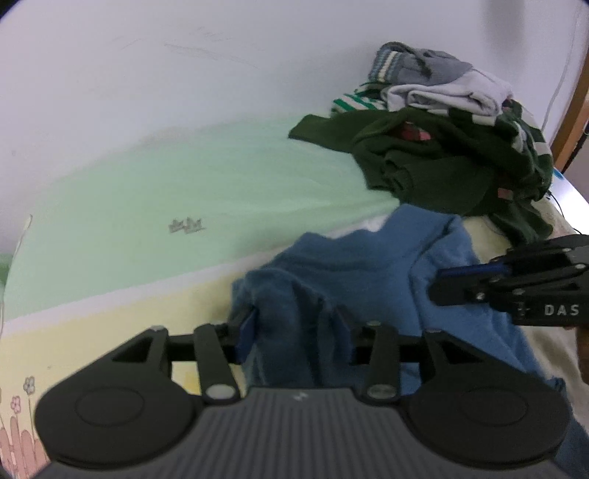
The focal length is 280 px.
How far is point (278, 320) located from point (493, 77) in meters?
0.43

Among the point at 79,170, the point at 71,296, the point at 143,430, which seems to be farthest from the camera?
the point at 79,170

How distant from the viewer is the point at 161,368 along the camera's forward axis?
0.07 m

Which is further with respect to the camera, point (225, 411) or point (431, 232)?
point (431, 232)

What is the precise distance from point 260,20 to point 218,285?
1.001 ft

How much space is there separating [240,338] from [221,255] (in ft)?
0.39

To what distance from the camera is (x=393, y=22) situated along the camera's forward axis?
0.29 metres

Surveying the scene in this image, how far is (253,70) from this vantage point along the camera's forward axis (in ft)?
0.97

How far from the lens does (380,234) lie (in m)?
0.23

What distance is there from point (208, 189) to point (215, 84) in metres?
0.15

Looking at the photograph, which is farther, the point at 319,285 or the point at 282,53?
the point at 282,53

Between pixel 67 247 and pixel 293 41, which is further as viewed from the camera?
pixel 293 41

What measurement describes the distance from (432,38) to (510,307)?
1.472ft

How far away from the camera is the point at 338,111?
0.34m

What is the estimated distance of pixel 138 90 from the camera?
250 millimetres

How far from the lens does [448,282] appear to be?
0.17 metres

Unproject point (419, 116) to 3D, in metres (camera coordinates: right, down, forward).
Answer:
(0.132, -0.148, 0.266)

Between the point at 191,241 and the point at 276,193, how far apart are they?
93mm

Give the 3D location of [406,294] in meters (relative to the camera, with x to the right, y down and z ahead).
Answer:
(0.074, 0.034, 0.183)

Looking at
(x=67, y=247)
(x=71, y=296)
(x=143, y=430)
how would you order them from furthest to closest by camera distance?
(x=67, y=247)
(x=71, y=296)
(x=143, y=430)

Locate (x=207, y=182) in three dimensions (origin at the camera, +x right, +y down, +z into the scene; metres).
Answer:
(-0.098, -0.066, 0.265)

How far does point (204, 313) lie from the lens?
0.18 metres

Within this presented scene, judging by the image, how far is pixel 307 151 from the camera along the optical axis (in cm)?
31.3
